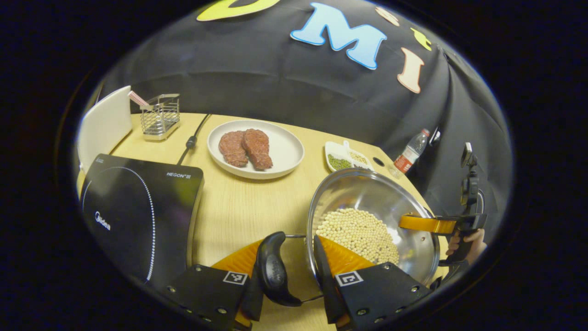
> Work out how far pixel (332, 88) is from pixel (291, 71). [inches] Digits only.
7.3
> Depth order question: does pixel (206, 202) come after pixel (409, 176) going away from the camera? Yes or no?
No
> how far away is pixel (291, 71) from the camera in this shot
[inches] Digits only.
15.9
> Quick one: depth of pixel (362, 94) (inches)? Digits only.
20.3
